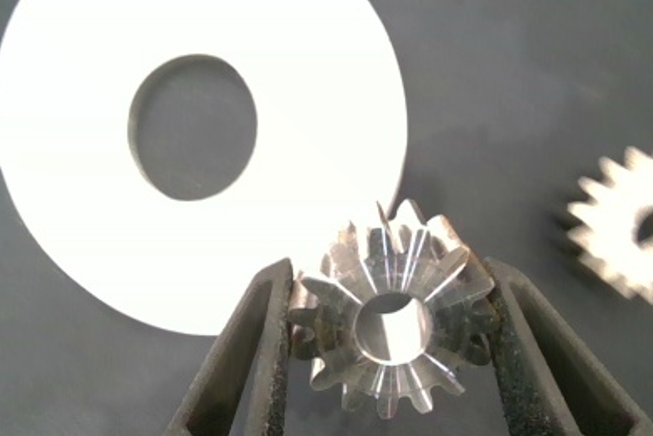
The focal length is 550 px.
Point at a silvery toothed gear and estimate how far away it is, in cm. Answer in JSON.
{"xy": [392, 316], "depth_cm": 11.4}
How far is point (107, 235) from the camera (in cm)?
19.5
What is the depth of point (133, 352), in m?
0.207
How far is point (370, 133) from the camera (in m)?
0.181
